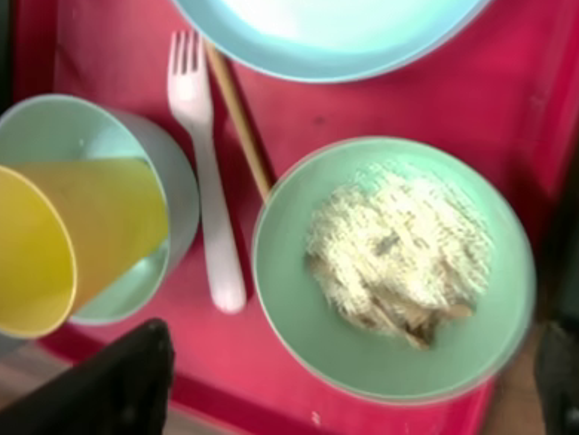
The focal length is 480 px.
Operator: Is the gripper's aim off the red tray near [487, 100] by no more than 3 cm?
Robot: No.
Operator: which direction should the robot hand go, and how much, to face the bowl near [365, 362] straight on
A rough figure will do. Reply in plain English.
Robot: I'd say 1 cm right and 11 cm down.
Operator: How far does the hand need to go straight ahead to be even with the red tray? A rough figure will do. Reply in plain English.
Robot: The red tray is 15 cm ahead.
Operator: How far does the arm still need to advance before the fingertips are even with the bowl near [365, 362]? A rough figure will do. Reply in plain English.
Robot: 10 cm along the approach axis.
